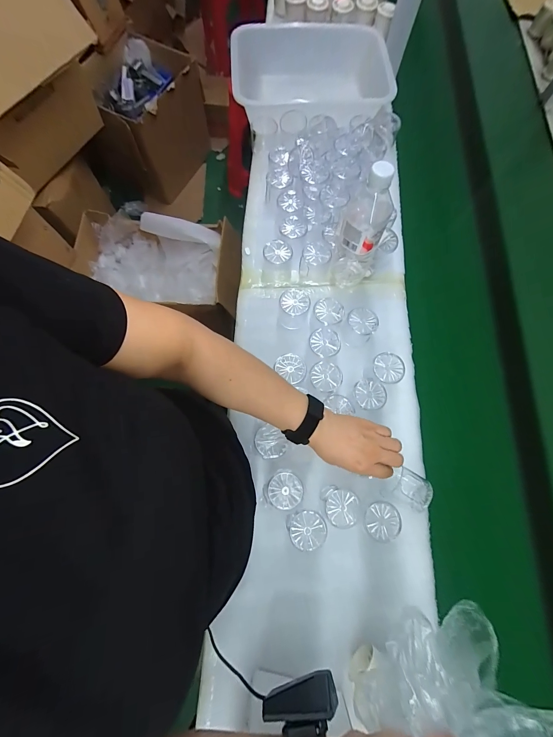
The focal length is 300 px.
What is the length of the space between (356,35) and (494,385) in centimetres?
89.0

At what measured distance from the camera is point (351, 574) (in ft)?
1.500

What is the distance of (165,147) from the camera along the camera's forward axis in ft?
4.386

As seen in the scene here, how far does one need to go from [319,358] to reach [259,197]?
0.418 m

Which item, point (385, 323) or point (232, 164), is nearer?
point (385, 323)

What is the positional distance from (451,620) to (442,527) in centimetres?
34.1

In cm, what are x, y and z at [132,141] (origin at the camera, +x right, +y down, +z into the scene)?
(-62.3, -98.8, 130.1)

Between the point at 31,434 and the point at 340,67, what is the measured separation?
41.25 inches

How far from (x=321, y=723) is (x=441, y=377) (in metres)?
0.667

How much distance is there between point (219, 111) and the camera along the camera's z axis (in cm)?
165.7

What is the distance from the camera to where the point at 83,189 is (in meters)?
1.278

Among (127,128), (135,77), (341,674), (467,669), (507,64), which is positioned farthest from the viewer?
(135,77)

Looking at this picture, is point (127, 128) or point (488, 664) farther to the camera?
point (127, 128)

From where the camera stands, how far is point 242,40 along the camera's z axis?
2.321 ft

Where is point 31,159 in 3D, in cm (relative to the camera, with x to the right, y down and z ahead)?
(-89.8, -76.7, 110.1)

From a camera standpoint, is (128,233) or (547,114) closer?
(547,114)

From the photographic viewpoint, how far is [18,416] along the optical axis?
0.153 meters

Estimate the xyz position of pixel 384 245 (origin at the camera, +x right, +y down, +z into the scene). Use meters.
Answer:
(0.210, -0.237, 0.573)

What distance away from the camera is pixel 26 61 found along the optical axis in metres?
0.776

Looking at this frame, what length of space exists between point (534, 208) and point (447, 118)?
38.2cm

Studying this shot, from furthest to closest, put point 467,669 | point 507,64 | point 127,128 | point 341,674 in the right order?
point 127,128
point 507,64
point 341,674
point 467,669

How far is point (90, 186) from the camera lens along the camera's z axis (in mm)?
1314

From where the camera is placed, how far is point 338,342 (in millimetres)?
512
